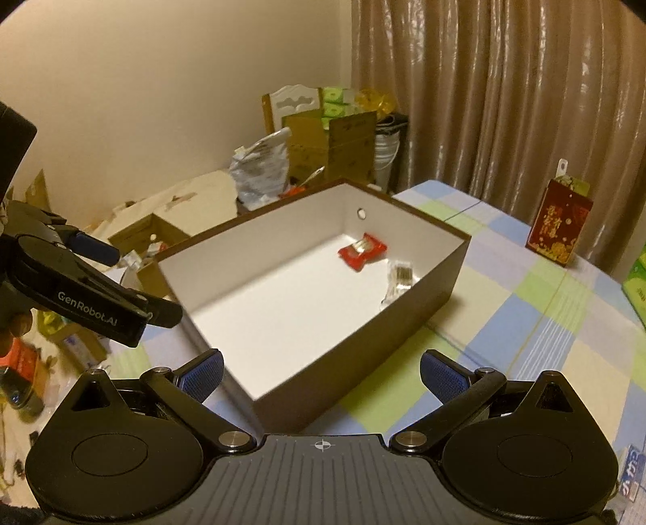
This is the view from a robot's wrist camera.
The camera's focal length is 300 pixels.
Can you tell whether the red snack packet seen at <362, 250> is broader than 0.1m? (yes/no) no
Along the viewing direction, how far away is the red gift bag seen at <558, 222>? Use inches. 18.4in
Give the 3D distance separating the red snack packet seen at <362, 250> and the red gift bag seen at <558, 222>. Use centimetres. 43.0cm
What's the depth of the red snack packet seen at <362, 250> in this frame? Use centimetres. 51.0cm
